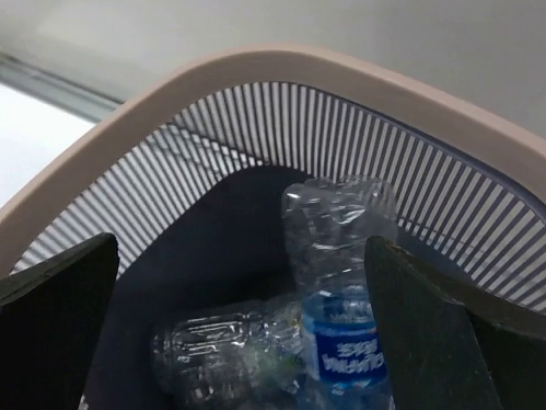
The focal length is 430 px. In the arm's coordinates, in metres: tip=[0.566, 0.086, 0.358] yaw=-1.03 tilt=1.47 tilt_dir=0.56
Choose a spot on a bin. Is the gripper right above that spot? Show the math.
Bin: pixel (184, 172)
Going straight down, the gripper lands at: (283, 377)
Gap right in the picture ~ -0.056 m
Gap up in the picture ~ 0.106 m
Picture right, in the arm's axes = (cos(yaw), sin(yaw)) = (cos(-1.03), sin(-1.03)) = (0.515, -0.857)
Picture up, in the arm's axes = (-sin(yaw), cos(yaw)) = (0.857, 0.515)
Move = gap right * picture right + gap up * picture up = -0.056 * (0.515, -0.857) + 0.106 * (0.857, 0.515) = (0.062, 0.103) m
Goal = tip + move = (0.566, 0.086) + (0.062, 0.103) = (0.628, 0.189) m
Distance to move = sqrt(0.062**2 + 0.103**2) = 0.120 m
Lined up (within 0.02 m)? 0.120 >= 0.02, so no
